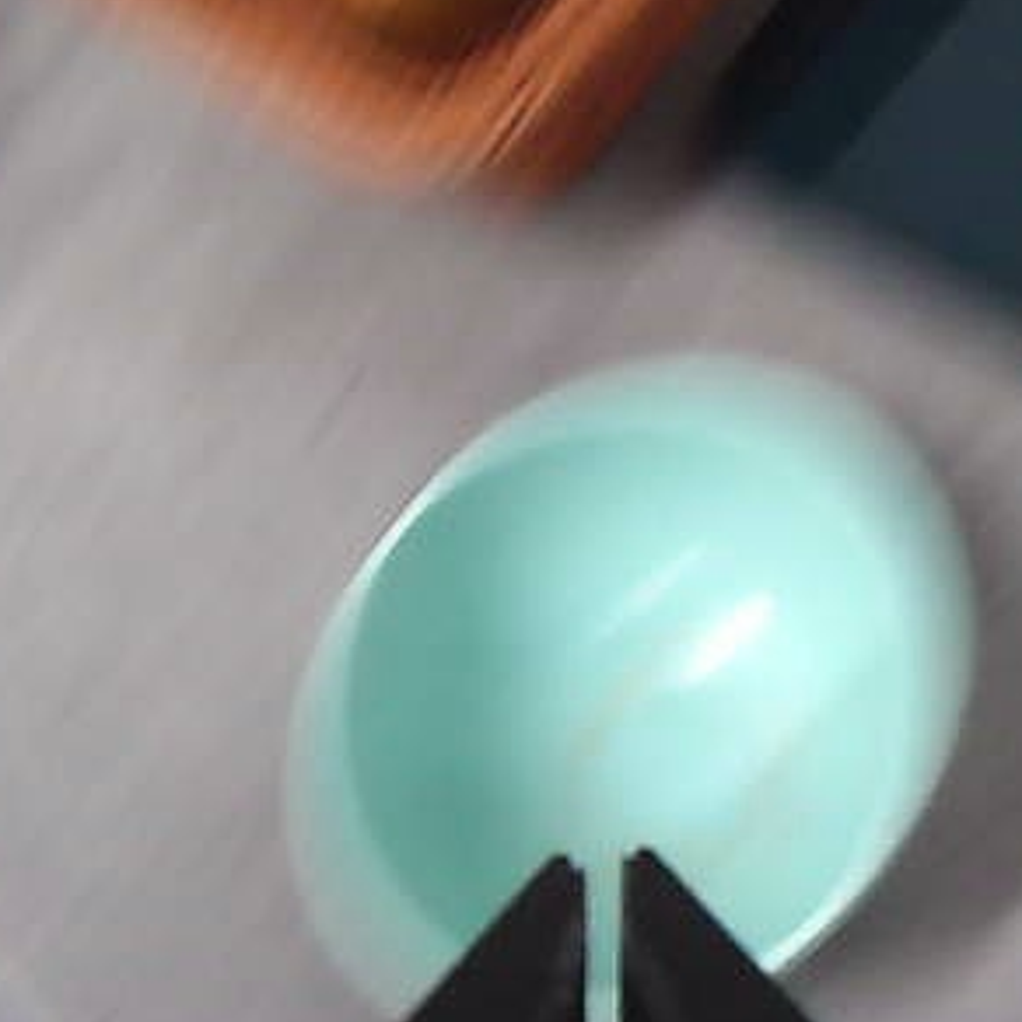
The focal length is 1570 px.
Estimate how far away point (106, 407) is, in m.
0.430
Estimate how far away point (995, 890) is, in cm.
30.6
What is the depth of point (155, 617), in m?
0.395
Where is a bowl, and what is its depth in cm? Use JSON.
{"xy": [663, 621], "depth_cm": 34.5}
